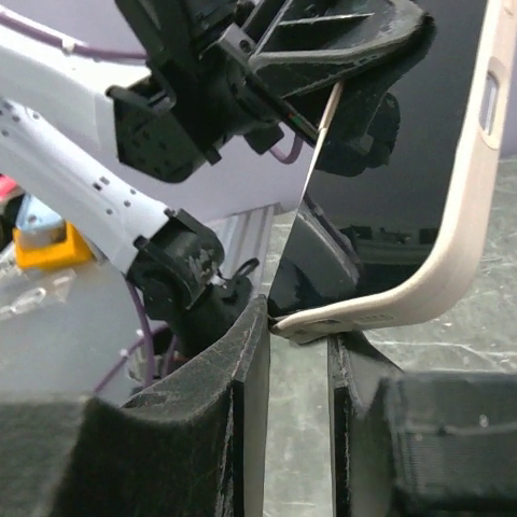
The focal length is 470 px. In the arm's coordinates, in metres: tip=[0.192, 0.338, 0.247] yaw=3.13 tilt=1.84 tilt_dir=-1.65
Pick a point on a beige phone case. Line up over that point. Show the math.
Beige phone case: at (475, 183)
Where the gripper would land: (306, 315)
Offset right in the picture ≈ 0.050 m
Offset up in the picture ≈ -0.023 m, after correcting for the viewing angle (in raw pixels, the point is above the landing spot)
Picture right, in the arm's axes = (cos(yaw), sin(yaw)) = (cos(3.13), sin(3.13)) = (-1.000, 0.012)
Picture up, in the arm's axes = (-sin(yaw), cos(yaw)) = (-0.012, -1.000)
Move = offset right * picture right + offset up * picture up = 0.050 * (-1.000, 0.012) + (-0.023) * (-0.012, -1.000) = (-0.050, 0.024) m
Goal = tip + move = (0.192, 0.338) + (-0.050, 0.024) = (0.142, 0.362) m
Distance to move = sqrt((-0.050)^2 + 0.024^2) = 0.055 m
Lined up to begin with (within 0.02 m)? 0.055 >= 0.02, so no
